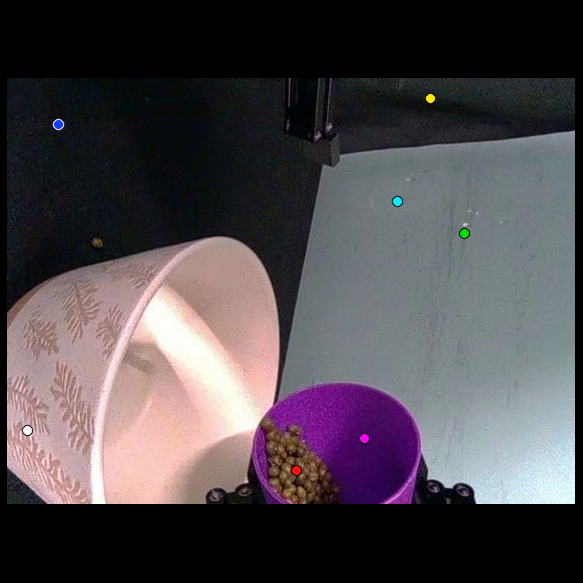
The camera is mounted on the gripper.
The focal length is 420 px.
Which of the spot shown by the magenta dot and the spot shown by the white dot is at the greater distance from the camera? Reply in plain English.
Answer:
The spot shown by the magenta dot, I'd say.
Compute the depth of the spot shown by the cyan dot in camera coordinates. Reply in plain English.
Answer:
Around 31.3 inches.
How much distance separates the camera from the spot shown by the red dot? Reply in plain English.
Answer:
Approximately 6.1 inches.
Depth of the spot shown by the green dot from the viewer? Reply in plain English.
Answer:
29.1 inches, roughly.
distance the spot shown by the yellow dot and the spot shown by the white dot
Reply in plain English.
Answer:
30.2 inches or so.
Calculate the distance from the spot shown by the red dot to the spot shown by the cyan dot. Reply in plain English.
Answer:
approx 28.1 inches
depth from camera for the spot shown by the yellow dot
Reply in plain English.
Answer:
Around 28.2 inches.
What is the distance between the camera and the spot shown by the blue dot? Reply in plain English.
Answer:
7.3 inches.
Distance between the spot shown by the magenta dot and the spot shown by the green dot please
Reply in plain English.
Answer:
They're about 26.2 inches apart.
